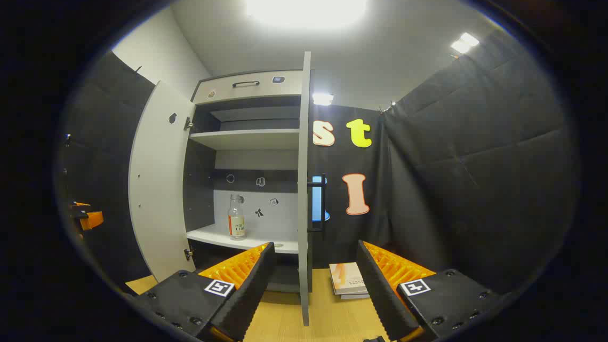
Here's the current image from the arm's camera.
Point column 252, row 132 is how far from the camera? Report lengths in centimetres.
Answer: 58.4 cm
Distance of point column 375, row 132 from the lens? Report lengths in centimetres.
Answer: 129.2 cm
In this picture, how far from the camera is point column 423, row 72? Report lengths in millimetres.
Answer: 1501 mm
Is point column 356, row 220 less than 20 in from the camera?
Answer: Nope
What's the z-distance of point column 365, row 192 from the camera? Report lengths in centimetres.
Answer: 112.2 cm
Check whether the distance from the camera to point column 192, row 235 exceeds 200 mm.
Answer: Yep
